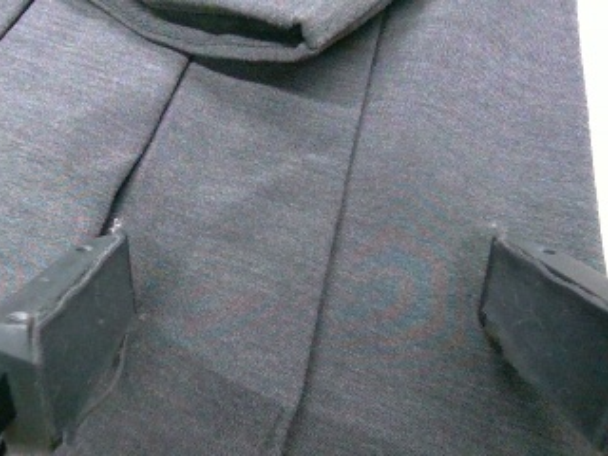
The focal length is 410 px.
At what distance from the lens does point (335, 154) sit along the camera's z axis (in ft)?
0.391

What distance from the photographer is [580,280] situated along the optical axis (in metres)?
0.075

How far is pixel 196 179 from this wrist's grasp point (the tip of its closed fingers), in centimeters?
3.6

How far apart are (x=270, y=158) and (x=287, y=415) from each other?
0.222 ft

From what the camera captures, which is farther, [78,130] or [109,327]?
[78,130]

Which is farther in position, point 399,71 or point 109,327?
point 399,71

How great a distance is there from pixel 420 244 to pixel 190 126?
0.248ft

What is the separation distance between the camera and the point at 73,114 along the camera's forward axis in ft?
0.392

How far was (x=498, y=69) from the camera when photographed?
5.24 inches

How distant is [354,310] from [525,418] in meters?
0.043

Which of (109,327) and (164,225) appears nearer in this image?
(109,327)

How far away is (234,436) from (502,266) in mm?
69

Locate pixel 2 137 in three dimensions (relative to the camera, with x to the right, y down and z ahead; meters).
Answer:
(-0.090, -0.027, 0.115)

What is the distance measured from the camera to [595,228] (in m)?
0.107

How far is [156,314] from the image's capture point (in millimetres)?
97

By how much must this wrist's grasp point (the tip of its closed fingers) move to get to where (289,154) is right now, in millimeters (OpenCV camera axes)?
(-3, -28, 7)

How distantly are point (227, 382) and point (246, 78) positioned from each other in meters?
0.098

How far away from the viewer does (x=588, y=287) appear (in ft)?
0.237

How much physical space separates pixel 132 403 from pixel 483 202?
101mm

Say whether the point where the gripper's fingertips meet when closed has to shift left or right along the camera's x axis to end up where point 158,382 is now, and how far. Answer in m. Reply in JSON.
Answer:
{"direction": "left", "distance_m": 0.033}

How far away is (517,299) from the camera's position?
0.087 metres

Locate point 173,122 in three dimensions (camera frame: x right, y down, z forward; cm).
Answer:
(-4.0, -3.3, 12.4)

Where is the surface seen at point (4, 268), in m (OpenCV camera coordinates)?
(-0.075, 0.010, 0.097)

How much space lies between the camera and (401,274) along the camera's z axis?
4.09 inches

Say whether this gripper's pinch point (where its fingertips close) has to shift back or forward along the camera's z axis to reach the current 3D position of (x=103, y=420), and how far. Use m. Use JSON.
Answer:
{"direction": "back", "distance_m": 0.024}
